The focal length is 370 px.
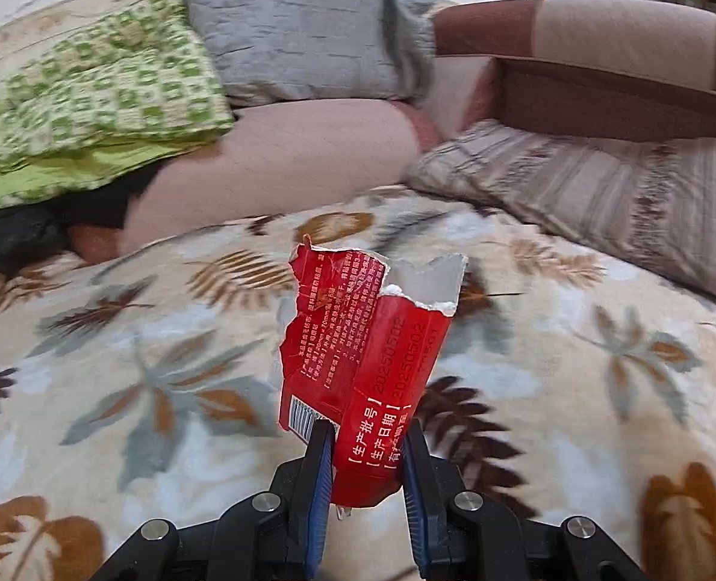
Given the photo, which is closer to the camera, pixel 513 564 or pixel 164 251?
pixel 513 564

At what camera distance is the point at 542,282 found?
37.1 cm

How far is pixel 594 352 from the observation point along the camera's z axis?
0.856 feet

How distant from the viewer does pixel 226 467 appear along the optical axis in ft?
0.577

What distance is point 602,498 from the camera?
14.3cm

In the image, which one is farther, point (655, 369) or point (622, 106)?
point (622, 106)

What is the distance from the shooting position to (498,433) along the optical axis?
0.633ft

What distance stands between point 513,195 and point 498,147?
0.611 feet

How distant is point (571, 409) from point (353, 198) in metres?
0.559

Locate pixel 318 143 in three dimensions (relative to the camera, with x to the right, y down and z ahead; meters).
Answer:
(-0.075, -0.279, 0.659)

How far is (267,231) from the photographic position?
51.8 centimetres

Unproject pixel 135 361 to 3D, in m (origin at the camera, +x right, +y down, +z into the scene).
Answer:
(-0.175, 0.050, 0.250)

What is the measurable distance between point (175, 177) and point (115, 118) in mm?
152

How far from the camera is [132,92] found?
1.509 ft

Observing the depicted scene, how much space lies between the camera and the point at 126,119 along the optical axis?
45.5 centimetres

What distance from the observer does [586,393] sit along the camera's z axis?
0.217 metres

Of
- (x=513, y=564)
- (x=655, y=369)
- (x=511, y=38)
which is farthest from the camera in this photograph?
(x=511, y=38)

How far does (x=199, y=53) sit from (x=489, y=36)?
2.236 ft

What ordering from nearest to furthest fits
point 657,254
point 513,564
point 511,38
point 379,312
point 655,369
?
point 513,564 → point 379,312 → point 655,369 → point 657,254 → point 511,38

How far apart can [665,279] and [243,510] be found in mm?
551

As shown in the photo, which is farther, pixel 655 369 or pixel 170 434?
pixel 655 369

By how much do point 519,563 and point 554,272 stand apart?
0.402 metres

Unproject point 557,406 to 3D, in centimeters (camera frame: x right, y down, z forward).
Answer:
(13.1, 7.3, 20.9)
